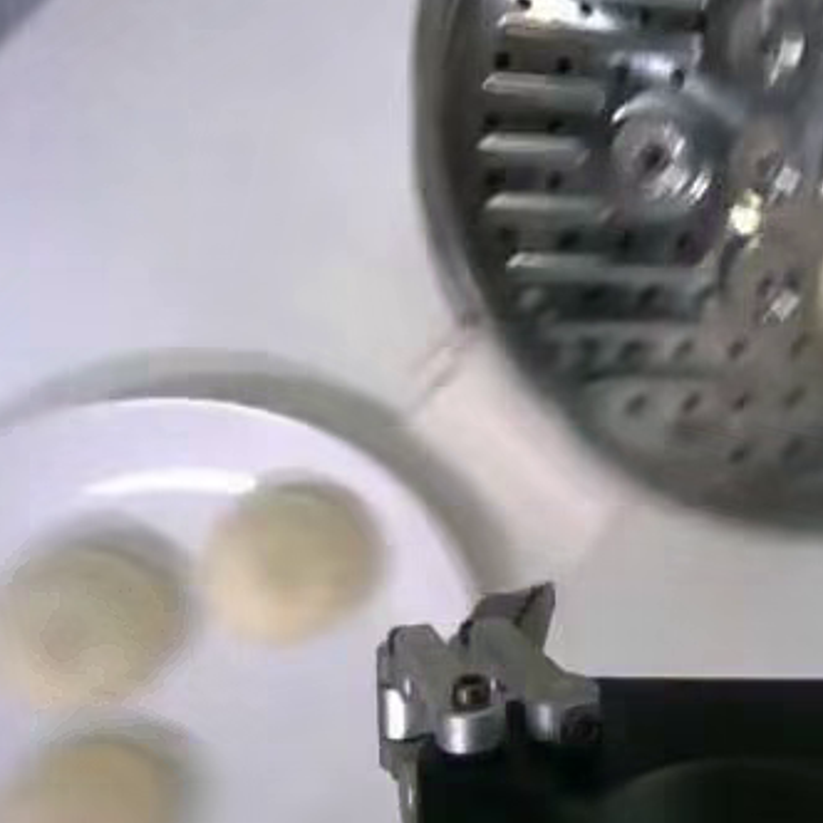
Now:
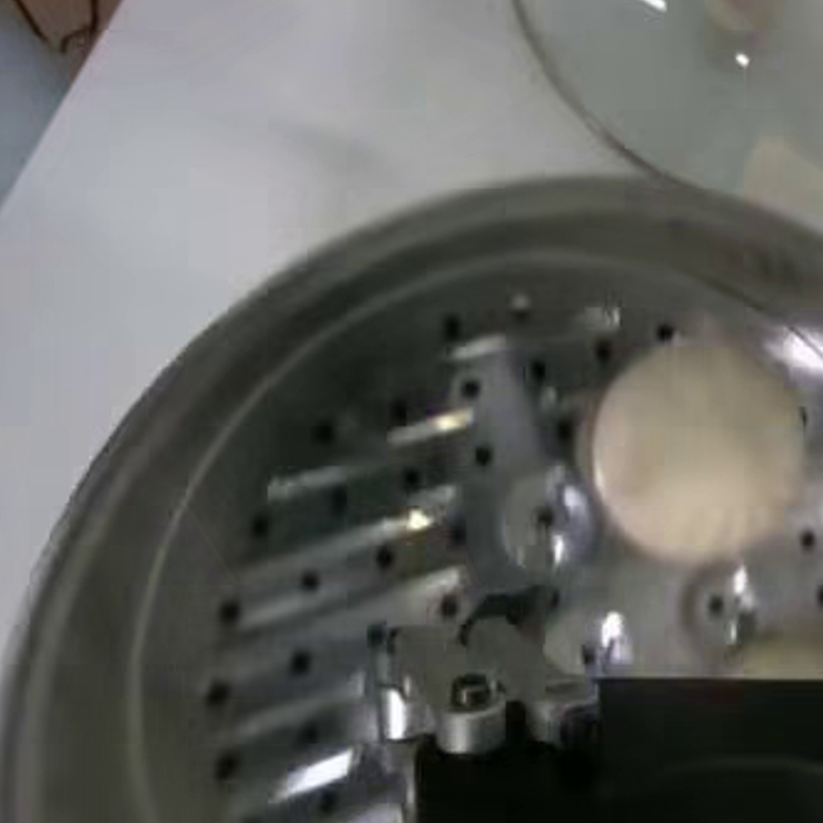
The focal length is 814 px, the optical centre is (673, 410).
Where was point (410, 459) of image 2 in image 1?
out of view
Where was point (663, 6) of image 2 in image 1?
out of view
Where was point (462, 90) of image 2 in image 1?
out of view
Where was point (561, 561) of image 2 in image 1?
[767, 79]
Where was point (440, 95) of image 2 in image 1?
out of view
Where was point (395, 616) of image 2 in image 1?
[639, 64]
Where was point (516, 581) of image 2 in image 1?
[732, 79]
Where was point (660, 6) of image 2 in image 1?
out of view
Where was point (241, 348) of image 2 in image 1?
out of view
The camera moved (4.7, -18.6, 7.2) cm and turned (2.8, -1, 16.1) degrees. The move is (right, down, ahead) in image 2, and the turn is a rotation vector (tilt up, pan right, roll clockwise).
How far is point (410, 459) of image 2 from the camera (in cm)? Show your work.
Match in image 1: out of view, so can't triangulate
Depth ≈ 27.3 cm
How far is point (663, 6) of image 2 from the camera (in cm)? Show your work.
Match in image 1: out of view, so can't triangulate
Depth ≈ 45.8 cm
